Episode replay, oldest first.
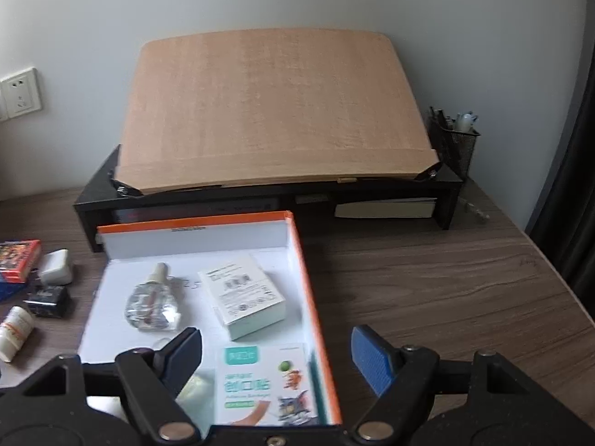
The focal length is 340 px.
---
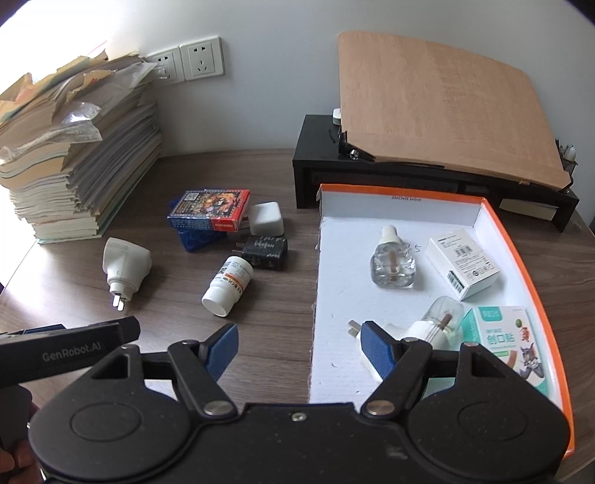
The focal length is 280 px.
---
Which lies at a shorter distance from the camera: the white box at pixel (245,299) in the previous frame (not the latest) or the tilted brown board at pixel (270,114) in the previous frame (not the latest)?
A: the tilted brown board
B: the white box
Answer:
B
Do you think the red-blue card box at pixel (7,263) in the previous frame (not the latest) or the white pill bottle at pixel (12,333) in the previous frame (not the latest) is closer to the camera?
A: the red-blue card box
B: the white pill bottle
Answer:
B
